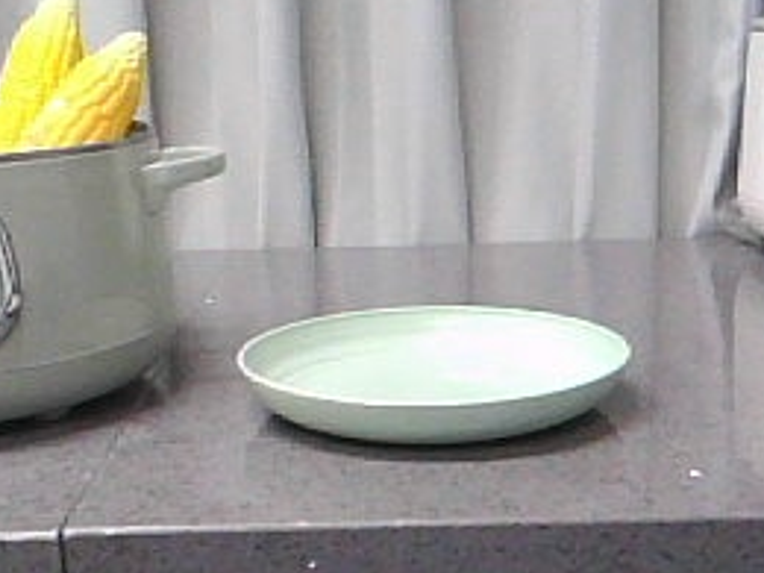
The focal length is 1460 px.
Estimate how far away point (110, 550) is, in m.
0.587
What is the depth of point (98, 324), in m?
0.708
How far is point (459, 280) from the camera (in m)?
1.054
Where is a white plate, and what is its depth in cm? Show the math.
Location: (383, 374)
Endpoints: (245, 374), (618, 374)
Span in pixels = 618 - 245 = 373 px
Physical span ~ 18.9 cm
Depth = focal length * physical span / span in pixels = 1460 * 18.9 / 373 = 74.0 cm
